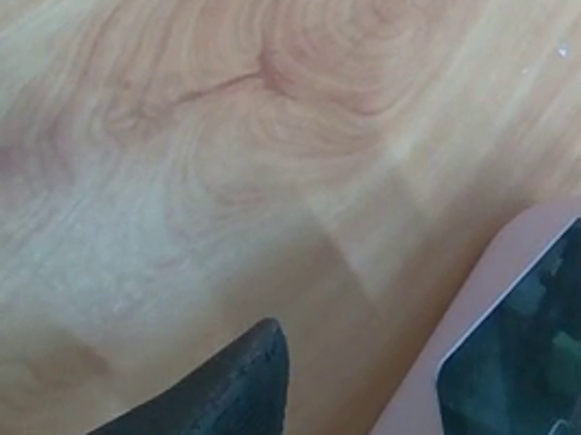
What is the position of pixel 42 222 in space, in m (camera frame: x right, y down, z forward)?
(-0.042, 0.001, 0.171)

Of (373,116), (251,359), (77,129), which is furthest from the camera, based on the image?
(373,116)

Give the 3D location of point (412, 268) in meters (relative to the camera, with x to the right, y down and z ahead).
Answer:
(0.029, 0.012, 0.219)

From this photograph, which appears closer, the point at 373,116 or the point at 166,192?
the point at 166,192

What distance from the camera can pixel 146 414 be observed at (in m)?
0.106

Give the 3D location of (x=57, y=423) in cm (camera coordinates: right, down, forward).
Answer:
(-3.9, 3.5, 16.9)

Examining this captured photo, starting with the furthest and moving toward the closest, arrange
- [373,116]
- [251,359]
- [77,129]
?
[373,116] > [77,129] > [251,359]

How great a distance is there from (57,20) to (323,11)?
60 mm

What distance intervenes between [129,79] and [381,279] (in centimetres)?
7.1

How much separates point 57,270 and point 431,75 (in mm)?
103

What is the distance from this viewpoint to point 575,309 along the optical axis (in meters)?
0.178

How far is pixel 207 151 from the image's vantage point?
0.191 meters

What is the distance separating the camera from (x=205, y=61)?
19.2 cm

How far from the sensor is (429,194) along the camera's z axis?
0.225 metres

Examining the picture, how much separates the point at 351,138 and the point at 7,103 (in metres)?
0.075

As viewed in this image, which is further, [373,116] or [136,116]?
[373,116]

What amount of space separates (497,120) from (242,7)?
7.8 centimetres

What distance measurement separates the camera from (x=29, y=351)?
168 millimetres

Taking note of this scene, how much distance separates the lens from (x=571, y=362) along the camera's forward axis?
18.0 centimetres

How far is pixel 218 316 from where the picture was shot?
0.619 ft

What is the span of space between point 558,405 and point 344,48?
9.2 cm

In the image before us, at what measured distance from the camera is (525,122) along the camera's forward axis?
247mm

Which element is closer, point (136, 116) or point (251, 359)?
point (251, 359)
